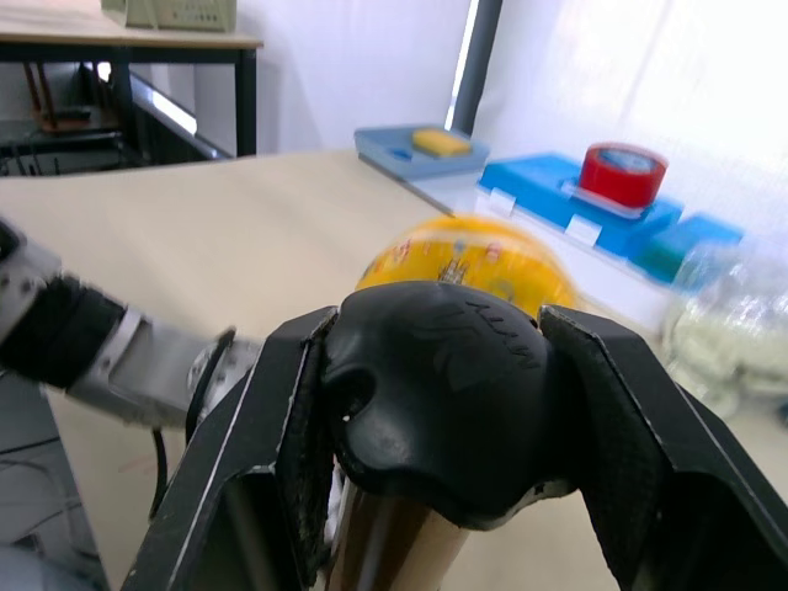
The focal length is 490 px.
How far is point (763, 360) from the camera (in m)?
0.399
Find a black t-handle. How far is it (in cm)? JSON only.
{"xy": [436, 376], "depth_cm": 7.0}
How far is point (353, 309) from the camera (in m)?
0.080
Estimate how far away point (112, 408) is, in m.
0.262
